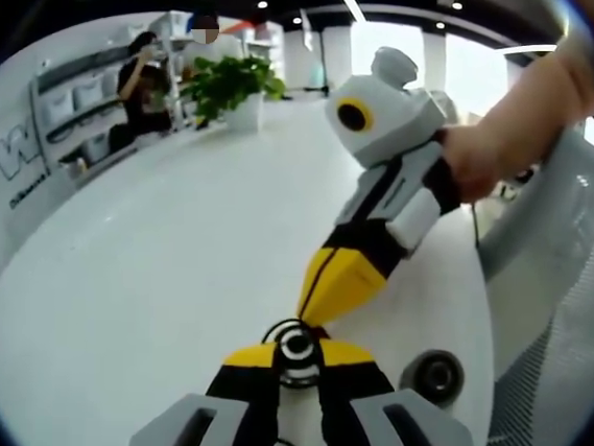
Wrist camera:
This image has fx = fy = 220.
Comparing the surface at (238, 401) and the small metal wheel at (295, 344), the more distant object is the small metal wheel at (295, 344).
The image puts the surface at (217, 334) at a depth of 0.14 m.
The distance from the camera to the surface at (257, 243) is 0.22 m.
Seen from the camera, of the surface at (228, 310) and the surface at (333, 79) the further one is the surface at (333, 79).
